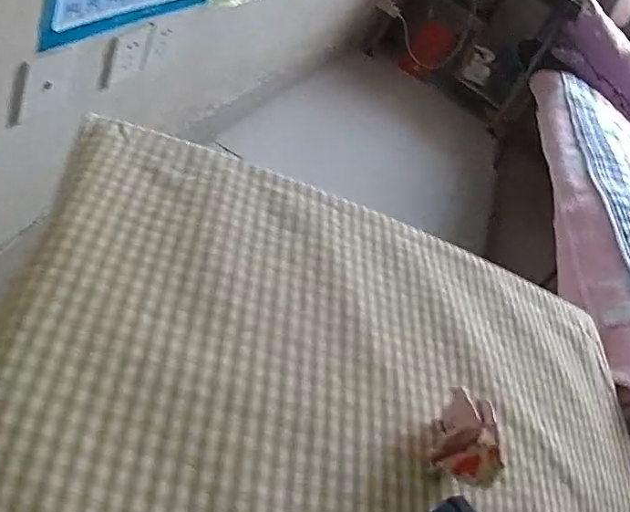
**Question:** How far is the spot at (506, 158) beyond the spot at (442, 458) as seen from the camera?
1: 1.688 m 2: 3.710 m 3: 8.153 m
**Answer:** 1

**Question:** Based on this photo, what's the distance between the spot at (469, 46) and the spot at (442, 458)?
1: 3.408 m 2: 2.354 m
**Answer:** 2

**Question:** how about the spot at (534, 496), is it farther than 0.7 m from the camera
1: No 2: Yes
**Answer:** 1

